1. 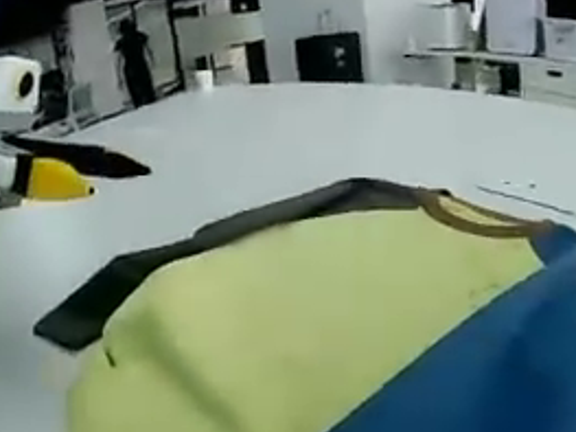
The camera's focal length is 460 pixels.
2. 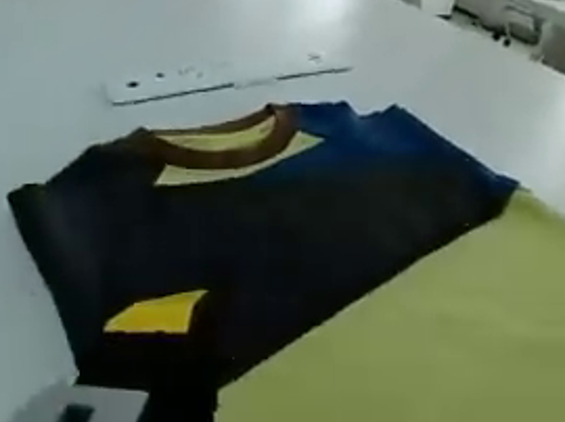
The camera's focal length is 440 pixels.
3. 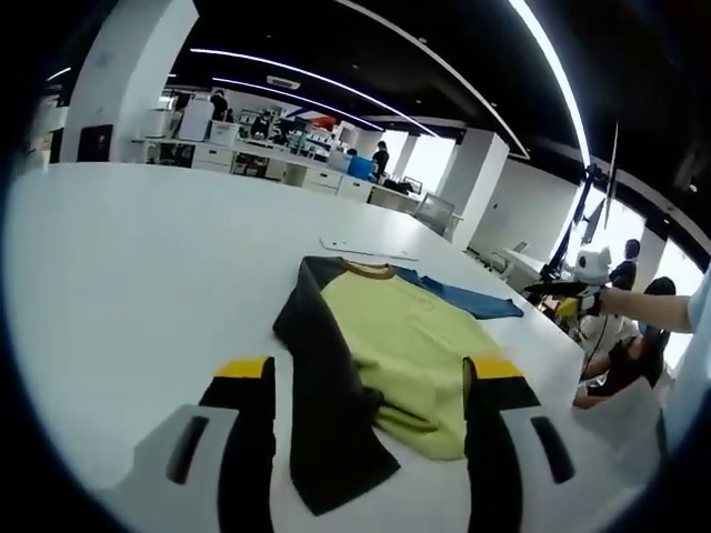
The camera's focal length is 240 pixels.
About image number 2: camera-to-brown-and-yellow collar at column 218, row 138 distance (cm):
34
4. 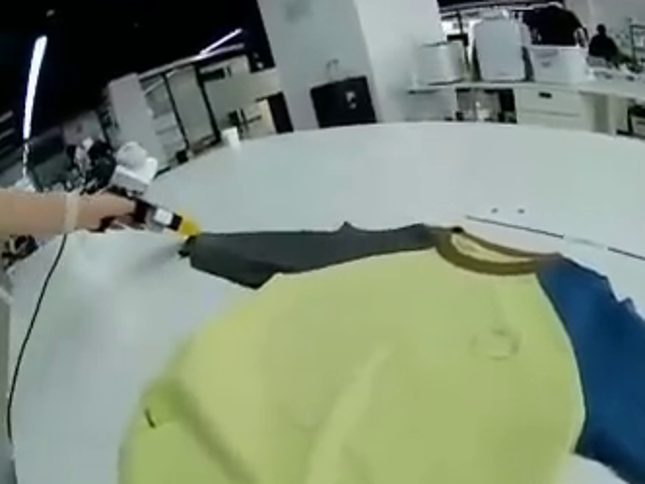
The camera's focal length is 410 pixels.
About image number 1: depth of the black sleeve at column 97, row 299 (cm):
37
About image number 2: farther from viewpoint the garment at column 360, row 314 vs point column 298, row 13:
point column 298, row 13
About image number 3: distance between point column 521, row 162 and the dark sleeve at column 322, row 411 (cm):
566
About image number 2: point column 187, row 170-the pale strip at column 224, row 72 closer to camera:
point column 187, row 170
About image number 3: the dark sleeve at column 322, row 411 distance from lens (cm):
17
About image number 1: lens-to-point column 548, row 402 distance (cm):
19
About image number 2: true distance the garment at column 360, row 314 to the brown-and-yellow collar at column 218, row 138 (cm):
18
